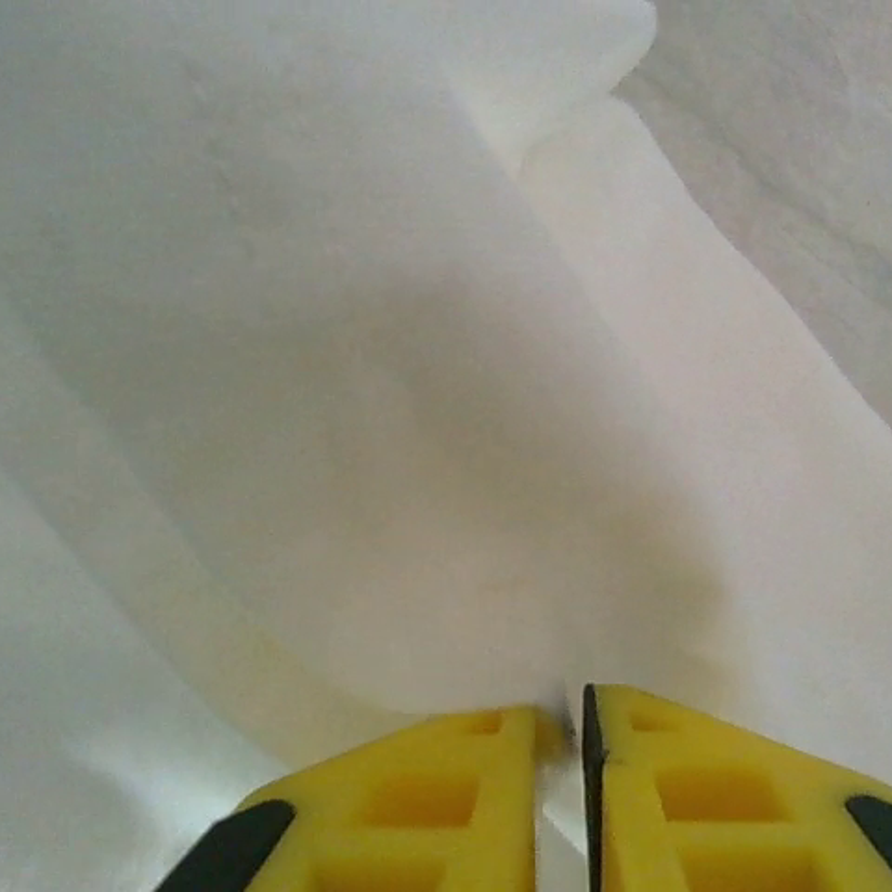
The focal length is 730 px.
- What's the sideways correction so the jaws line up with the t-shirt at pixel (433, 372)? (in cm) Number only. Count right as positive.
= -2.6
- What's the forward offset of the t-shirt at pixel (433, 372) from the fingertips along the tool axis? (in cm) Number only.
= 6.7
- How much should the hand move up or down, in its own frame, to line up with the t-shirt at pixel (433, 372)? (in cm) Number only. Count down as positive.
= -2.3
